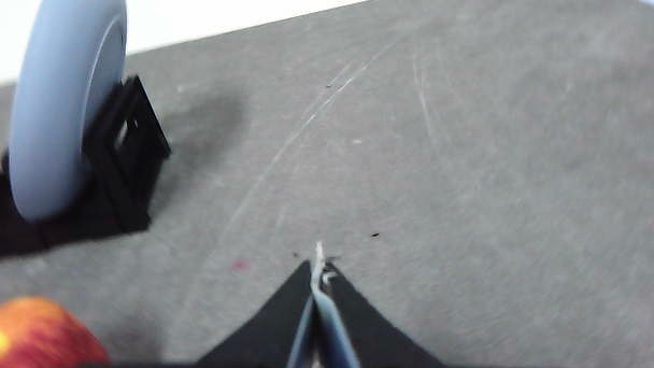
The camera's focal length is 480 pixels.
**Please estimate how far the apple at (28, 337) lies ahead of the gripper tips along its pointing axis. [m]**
approximately 0.056 m

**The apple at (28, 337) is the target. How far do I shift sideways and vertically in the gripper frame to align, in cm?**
12.5 cm left and 6.7 cm down

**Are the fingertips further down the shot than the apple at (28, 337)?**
no

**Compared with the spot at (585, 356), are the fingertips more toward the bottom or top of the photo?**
top

